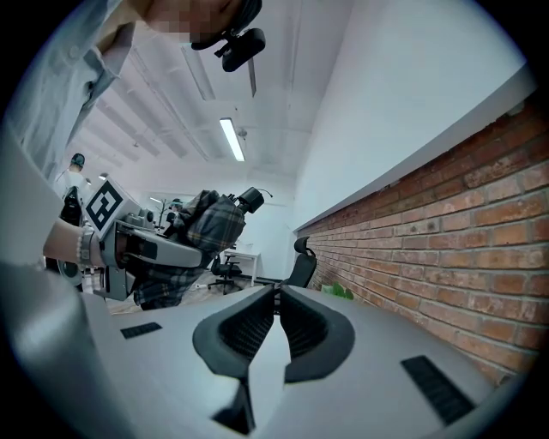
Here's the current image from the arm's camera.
Give me the depth of the surface at column 273, row 139.
2675 millimetres
Give me the depth of the surface at column 368, row 233.
717 millimetres
Give me the depth of the surface at column 347, row 118.
780 millimetres
Give me the depth of the surface at column 308, row 194.
2075 millimetres
Give me the depth of the surface at column 357, row 237.
834 millimetres
Give me the depth of the surface at column 370, row 209.
723 millimetres
